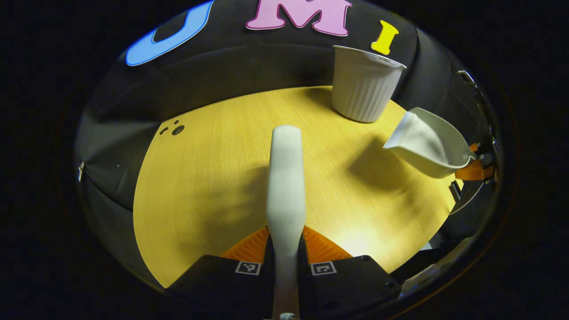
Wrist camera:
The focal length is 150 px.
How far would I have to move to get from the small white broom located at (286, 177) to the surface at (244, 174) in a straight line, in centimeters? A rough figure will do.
About 17 cm.
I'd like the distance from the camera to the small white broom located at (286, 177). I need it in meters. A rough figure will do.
About 0.11 m.
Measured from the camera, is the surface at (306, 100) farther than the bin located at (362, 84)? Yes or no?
Yes.
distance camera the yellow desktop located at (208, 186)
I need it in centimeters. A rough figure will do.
About 25 cm.
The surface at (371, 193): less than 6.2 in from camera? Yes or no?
No.
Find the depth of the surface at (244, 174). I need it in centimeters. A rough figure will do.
About 27 cm.
